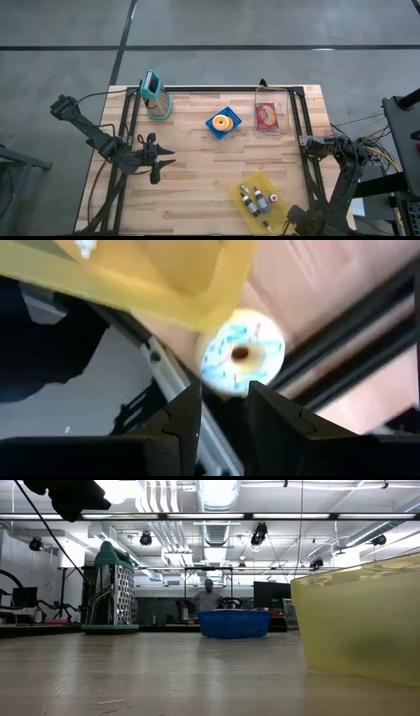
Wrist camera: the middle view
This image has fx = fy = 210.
Give the straight-line distance between the yellow bin at <164, 279> and the tool tip. Measure in cm.
12.5
